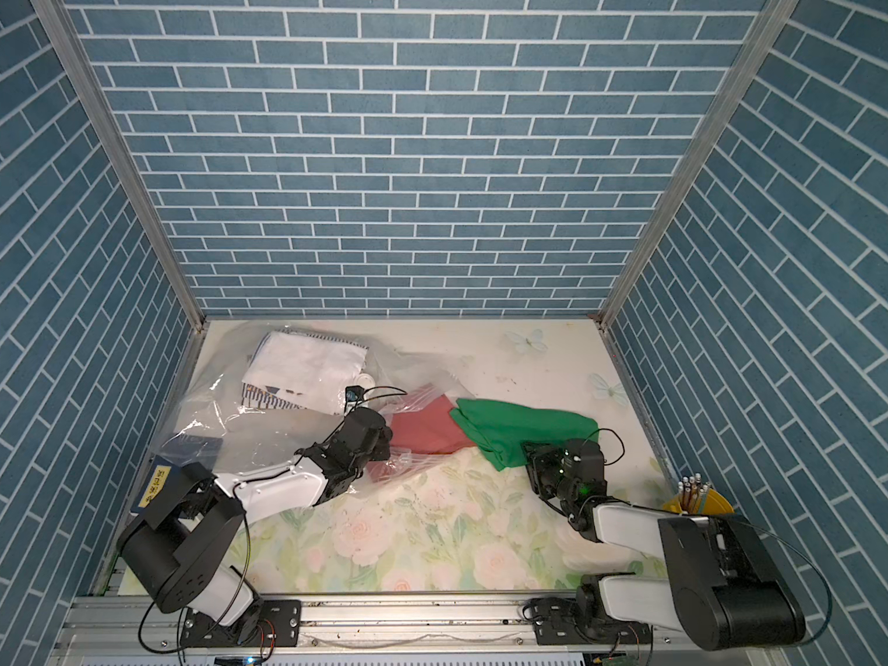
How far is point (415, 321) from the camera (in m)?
1.247
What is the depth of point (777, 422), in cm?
72.7
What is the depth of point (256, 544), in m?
0.843
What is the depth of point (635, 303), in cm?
113.9
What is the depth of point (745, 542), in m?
0.466
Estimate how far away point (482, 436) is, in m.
0.953
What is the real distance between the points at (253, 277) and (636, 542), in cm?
101.4
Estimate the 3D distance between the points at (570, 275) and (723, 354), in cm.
41.7
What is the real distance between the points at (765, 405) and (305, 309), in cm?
105.6
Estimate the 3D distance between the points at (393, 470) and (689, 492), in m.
0.519
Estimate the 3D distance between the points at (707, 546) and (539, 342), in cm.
74.2
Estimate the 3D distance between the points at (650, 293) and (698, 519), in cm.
73.1
